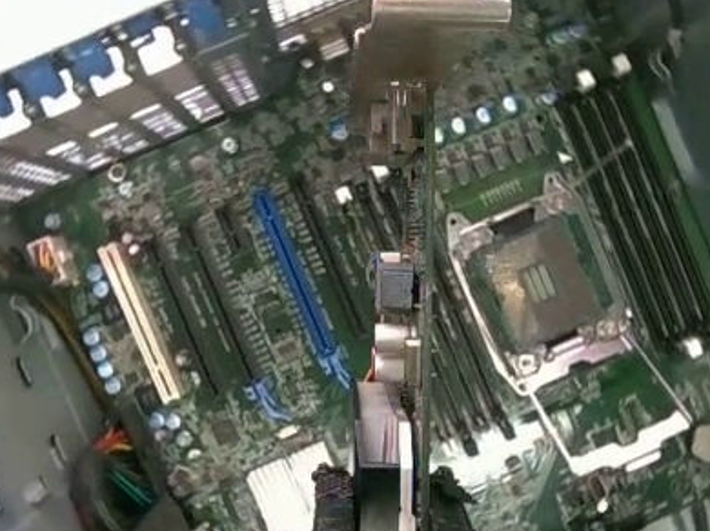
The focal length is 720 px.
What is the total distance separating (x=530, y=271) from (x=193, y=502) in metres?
0.214

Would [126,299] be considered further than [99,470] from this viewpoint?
Yes

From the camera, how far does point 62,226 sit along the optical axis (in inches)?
14.67

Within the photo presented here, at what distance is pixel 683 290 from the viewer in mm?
374

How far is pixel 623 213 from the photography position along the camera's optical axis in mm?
374

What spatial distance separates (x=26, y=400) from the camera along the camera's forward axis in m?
0.310

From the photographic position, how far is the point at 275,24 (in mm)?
330

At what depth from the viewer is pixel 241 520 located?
374 mm

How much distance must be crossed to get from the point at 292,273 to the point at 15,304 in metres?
0.130

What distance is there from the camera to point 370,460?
139 millimetres

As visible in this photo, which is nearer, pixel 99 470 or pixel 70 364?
pixel 99 470

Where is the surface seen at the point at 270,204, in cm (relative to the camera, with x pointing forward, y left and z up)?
(36.5, 4.3, 3.1)

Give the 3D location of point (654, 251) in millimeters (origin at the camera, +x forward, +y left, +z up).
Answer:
(376, -157, 7)

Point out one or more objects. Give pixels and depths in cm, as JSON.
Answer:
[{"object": "CPU socket", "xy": [537, 279], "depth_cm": 37.6}, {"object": "silver bracket", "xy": [436, 4], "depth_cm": 11.9}]

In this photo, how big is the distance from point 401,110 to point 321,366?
23.1cm

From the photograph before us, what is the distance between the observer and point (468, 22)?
0.399 ft

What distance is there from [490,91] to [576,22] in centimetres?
5.7

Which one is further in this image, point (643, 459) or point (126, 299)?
point (126, 299)
